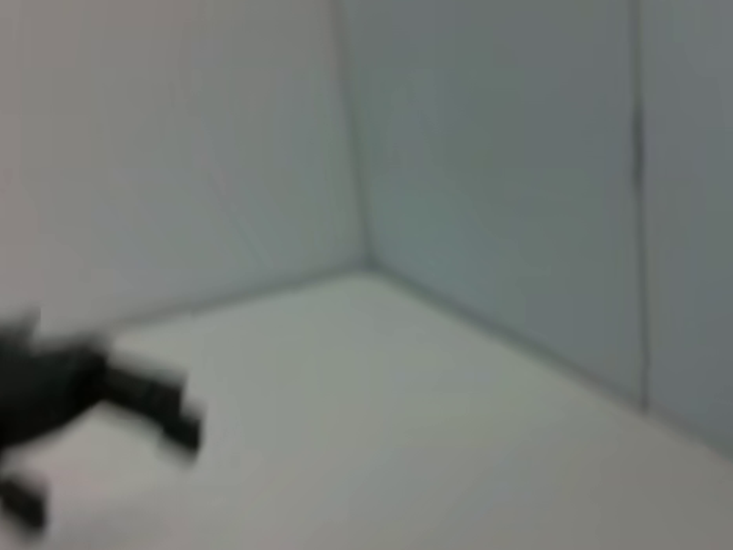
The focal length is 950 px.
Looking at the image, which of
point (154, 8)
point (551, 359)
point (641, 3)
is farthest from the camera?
point (154, 8)

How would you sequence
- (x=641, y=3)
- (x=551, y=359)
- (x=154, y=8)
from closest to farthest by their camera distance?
(x=641, y=3) < (x=551, y=359) < (x=154, y=8)

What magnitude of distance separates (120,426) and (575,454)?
0.33 meters

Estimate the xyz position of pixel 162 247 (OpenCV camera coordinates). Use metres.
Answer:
(-0.190, -0.026, 0.898)

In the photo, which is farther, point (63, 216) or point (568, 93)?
point (63, 216)

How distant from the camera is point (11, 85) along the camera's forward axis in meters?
0.81

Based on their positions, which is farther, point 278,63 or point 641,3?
point 278,63

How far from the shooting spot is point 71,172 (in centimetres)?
84.6

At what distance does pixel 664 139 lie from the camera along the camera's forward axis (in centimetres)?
54.5

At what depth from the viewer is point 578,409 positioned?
649mm

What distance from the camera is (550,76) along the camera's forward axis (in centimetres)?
62.1

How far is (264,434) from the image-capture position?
26.06 inches

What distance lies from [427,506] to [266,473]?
4.49 inches

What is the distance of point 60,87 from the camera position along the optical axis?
82.3cm

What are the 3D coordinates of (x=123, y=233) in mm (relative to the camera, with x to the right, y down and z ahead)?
(-222, -38, 879)

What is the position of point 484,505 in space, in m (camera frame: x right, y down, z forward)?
(0.068, 0.133, 0.552)

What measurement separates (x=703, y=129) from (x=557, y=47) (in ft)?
0.42

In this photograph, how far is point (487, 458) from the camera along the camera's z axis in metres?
0.60

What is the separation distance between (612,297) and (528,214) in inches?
3.79

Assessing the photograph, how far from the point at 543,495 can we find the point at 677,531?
0.256ft

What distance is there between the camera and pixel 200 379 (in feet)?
2.51

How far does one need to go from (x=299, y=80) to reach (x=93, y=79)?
7.35 inches

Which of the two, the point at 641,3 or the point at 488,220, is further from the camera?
the point at 488,220
